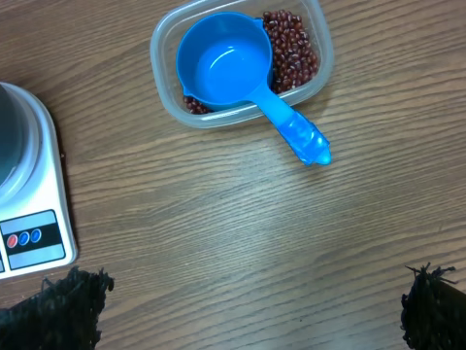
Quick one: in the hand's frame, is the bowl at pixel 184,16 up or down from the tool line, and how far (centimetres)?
up 8.3 centimetres
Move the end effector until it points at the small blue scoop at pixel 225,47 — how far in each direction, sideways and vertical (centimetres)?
left 3.5 centimetres, up 5.5 centimetres
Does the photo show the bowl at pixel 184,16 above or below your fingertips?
above
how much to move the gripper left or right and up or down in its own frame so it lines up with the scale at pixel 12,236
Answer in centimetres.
left 27.2 centimetres, down 13.4 centimetres
